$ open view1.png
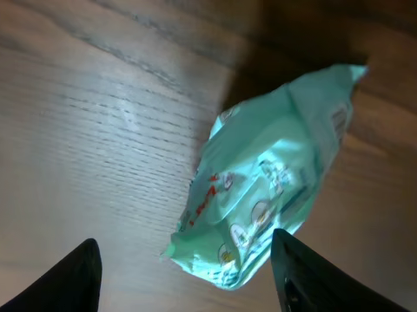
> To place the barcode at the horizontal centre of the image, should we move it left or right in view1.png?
left
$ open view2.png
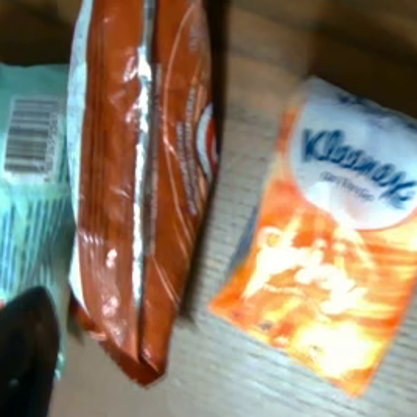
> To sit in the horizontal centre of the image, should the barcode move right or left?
right
